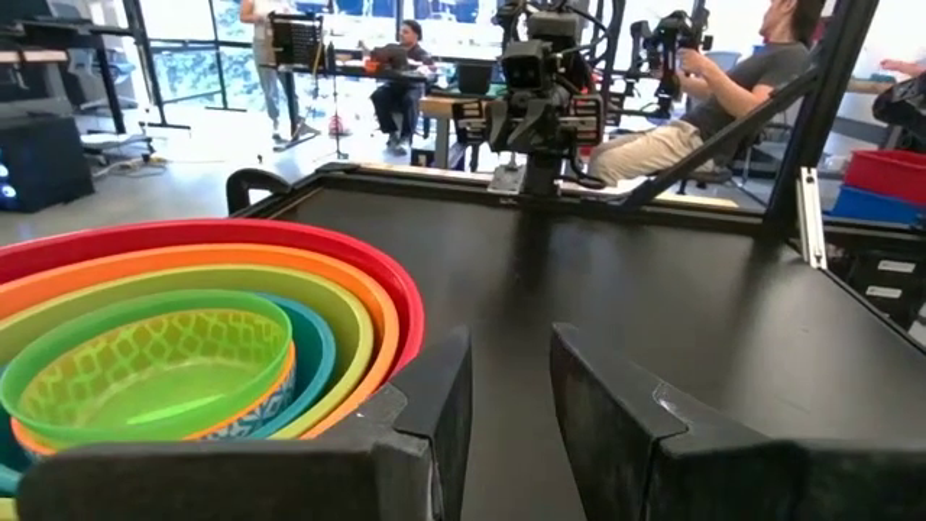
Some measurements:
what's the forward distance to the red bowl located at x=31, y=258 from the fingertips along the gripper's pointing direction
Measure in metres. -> 0.159 metres
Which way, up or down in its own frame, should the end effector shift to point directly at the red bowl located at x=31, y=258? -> down
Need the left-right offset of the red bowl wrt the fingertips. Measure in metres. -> 0.266 metres left
